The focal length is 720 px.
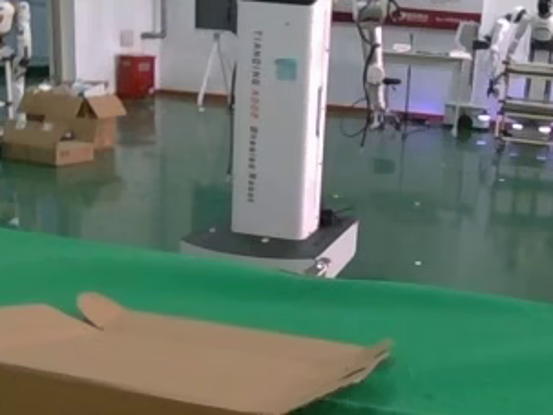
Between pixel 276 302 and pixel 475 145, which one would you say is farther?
pixel 475 145

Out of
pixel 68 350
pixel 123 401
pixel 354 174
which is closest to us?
pixel 123 401

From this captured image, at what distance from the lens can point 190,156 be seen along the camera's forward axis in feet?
17.29

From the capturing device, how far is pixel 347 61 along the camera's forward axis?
6307mm

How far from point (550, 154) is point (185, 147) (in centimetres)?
289.5

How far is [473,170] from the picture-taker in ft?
16.46

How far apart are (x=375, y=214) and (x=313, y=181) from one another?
1.42m

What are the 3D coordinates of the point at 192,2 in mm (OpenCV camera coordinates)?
(-769, -1941, 7115)

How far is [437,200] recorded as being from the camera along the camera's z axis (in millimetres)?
4317

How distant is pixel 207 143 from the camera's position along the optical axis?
5.68 metres

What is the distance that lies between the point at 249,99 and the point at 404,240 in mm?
1360

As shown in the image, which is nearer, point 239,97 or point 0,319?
point 0,319

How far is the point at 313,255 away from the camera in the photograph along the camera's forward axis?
2.56m

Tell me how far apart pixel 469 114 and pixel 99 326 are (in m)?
5.91

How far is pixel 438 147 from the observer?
227.67 inches

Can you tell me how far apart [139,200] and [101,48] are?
10.291 ft

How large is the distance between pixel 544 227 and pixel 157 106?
4.29 m

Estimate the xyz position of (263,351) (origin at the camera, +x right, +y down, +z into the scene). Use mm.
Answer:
(-10, 129, 646)

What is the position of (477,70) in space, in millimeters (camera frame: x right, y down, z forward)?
(1762, -1208, 6149)

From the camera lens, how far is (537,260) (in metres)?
3.31

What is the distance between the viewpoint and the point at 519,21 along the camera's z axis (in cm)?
579.3

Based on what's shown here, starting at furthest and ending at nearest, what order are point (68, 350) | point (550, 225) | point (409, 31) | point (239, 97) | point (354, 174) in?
point (409, 31) > point (354, 174) > point (550, 225) > point (239, 97) > point (68, 350)

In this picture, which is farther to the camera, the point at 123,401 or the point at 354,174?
the point at 354,174
